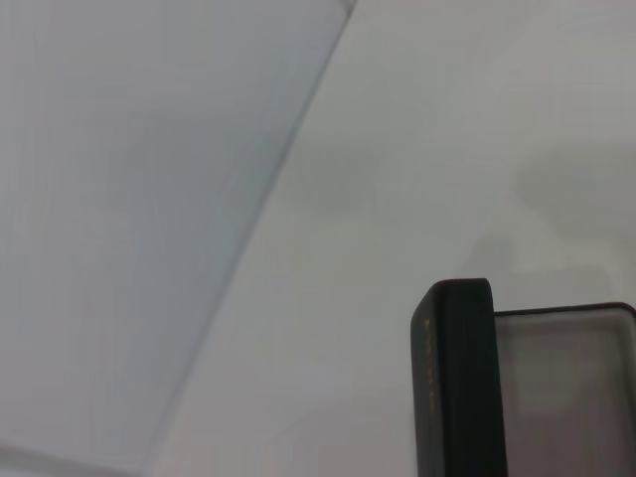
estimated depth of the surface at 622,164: 35.5 cm.
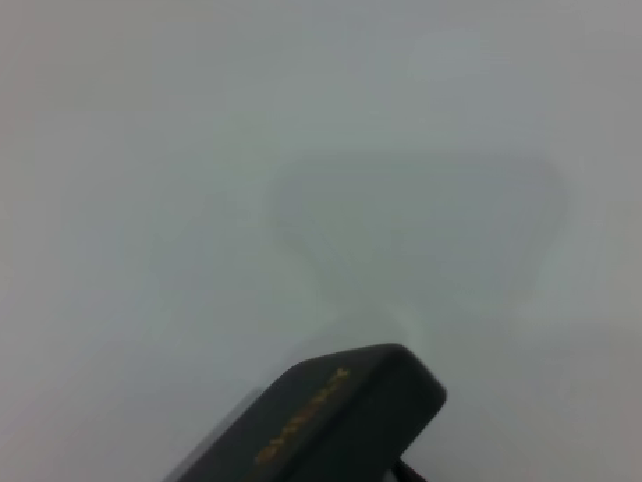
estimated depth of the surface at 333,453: 16.8 cm.
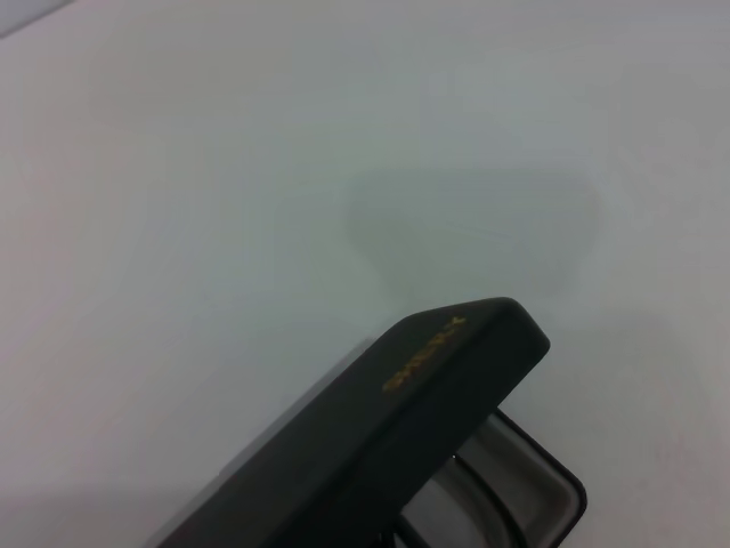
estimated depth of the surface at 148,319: 24.4 cm.
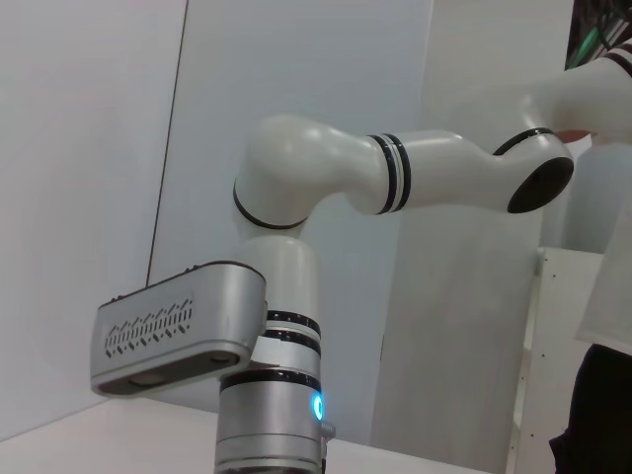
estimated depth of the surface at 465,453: 171.9 cm.
